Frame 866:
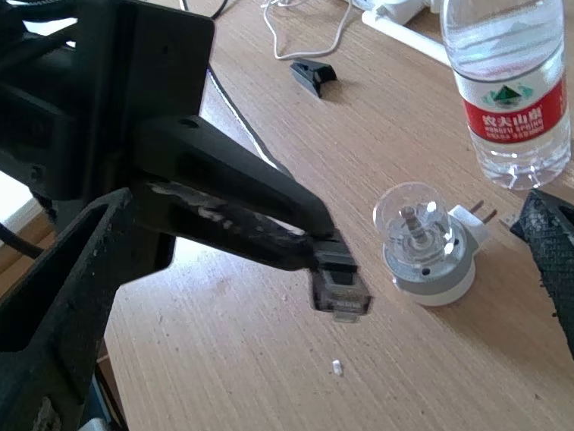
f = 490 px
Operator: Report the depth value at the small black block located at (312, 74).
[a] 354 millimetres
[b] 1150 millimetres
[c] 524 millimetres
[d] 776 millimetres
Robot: [c] 524 millimetres
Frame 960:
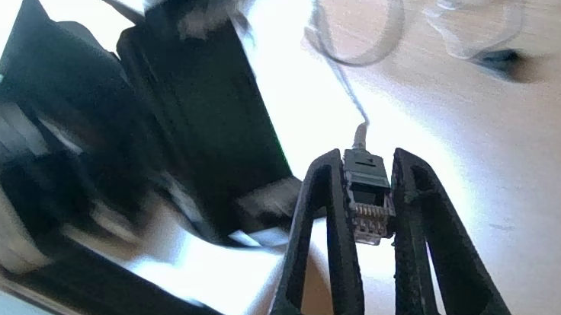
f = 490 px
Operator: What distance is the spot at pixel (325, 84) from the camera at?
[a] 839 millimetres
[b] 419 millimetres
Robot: [a] 839 millimetres
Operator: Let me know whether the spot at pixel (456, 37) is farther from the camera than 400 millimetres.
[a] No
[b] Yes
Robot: [b] Yes
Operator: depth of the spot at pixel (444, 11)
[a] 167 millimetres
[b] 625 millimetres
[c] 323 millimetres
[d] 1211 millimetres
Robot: [b] 625 millimetres
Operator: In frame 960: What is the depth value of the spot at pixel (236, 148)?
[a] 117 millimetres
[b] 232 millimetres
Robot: [b] 232 millimetres
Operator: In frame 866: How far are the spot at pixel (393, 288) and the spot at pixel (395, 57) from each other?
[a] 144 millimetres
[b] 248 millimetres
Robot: [b] 248 millimetres
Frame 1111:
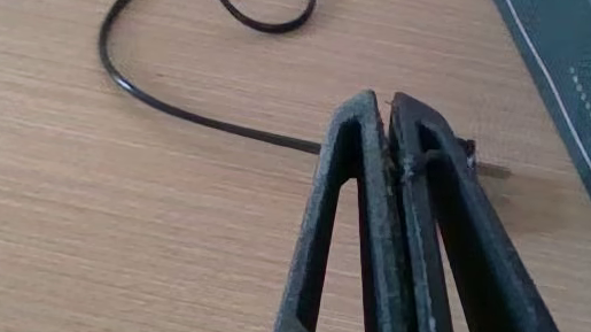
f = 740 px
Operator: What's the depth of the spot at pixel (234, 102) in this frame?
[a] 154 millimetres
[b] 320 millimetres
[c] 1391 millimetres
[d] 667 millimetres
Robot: [b] 320 millimetres
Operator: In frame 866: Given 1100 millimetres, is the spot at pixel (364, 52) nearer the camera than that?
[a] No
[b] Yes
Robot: [b] Yes
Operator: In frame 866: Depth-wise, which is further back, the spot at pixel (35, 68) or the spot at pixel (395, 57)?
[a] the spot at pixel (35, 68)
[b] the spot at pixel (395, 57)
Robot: [b] the spot at pixel (395, 57)
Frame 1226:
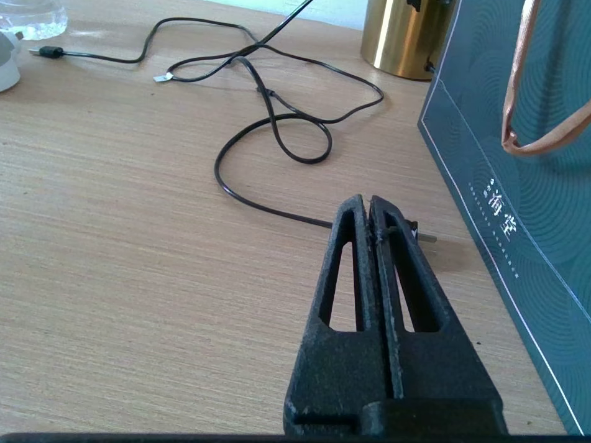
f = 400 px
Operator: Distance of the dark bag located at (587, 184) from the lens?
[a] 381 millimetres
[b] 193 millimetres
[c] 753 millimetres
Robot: [b] 193 millimetres
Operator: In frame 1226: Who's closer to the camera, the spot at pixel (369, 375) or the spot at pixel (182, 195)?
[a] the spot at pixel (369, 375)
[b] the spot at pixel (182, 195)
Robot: [a] the spot at pixel (369, 375)
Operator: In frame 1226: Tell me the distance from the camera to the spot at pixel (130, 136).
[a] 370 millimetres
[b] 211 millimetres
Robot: [a] 370 millimetres
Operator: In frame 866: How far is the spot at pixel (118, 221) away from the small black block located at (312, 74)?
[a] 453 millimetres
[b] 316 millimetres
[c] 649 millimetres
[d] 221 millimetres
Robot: [a] 453 millimetres
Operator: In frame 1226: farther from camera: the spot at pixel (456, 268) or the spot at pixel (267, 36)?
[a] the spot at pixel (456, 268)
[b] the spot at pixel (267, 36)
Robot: [b] the spot at pixel (267, 36)
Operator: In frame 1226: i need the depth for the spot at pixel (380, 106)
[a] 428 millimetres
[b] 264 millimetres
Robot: [a] 428 millimetres
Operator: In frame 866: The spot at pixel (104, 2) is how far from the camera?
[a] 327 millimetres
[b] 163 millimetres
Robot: [b] 163 millimetres
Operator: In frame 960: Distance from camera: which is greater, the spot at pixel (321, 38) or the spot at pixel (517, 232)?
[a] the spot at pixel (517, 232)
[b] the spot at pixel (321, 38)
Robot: [b] the spot at pixel (321, 38)
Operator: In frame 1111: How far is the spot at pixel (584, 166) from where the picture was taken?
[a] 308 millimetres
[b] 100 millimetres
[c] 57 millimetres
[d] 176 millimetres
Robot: [a] 308 millimetres
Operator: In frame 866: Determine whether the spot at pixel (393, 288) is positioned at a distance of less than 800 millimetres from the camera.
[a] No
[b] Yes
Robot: [b] Yes
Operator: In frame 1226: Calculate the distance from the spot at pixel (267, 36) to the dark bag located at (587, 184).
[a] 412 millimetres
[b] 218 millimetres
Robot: [a] 412 millimetres
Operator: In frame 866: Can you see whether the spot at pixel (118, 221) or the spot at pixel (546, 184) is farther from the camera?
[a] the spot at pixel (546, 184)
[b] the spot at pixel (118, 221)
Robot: [a] the spot at pixel (546, 184)
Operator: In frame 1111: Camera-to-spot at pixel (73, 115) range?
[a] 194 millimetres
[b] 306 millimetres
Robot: [b] 306 millimetres
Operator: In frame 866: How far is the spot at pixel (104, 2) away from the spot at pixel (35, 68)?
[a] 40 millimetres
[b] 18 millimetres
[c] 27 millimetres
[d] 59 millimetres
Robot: [a] 40 millimetres
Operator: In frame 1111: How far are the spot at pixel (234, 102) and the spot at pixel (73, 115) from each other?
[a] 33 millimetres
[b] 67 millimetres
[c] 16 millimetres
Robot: [b] 67 millimetres
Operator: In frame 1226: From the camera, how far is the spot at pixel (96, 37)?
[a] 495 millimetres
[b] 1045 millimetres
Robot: [a] 495 millimetres
